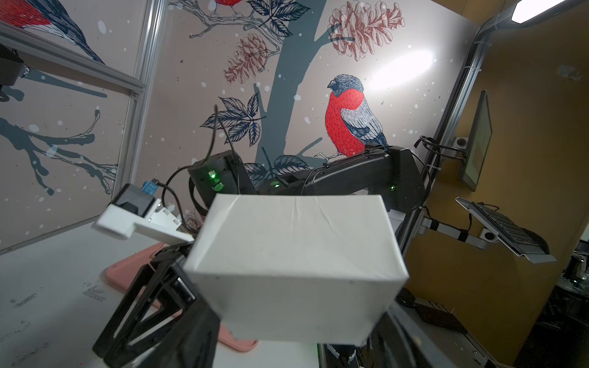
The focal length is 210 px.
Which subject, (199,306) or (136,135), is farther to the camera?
(136,135)

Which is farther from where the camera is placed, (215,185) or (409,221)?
(409,221)

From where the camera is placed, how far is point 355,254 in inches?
2.67

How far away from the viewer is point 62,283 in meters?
0.418

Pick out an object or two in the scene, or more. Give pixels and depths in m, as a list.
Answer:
- white box (296, 265): 0.067 m

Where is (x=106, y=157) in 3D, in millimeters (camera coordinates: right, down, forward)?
(-598, -68, 662)

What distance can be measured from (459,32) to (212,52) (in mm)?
804

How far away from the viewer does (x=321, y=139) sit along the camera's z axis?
2.332 ft

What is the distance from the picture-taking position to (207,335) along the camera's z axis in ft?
0.258

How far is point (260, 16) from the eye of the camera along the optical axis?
655 mm

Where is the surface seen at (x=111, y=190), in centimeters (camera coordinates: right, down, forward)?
(-63.1, 3.4, 71.7)

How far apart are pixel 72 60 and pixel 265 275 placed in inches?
26.98

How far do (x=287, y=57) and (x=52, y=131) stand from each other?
648 mm

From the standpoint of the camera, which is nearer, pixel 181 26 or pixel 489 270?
pixel 181 26

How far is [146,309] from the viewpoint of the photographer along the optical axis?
0.626 feet

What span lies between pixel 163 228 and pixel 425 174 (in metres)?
0.748

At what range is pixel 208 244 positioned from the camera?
7.3cm

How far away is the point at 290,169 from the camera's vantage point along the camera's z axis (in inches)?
28.83
